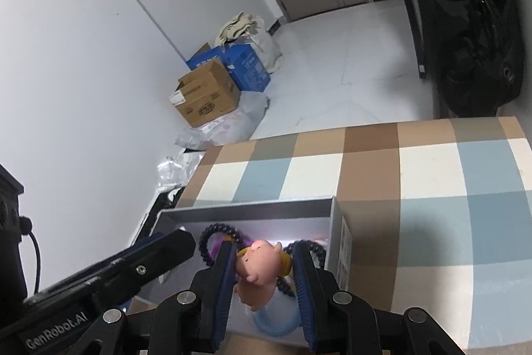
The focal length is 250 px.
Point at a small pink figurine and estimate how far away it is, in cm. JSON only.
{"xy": [261, 262], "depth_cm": 10.5}
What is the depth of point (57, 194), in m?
0.696
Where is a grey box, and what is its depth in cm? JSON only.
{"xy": [284, 221], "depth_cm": 20.2}
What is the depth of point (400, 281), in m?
0.157
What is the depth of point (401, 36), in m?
1.108
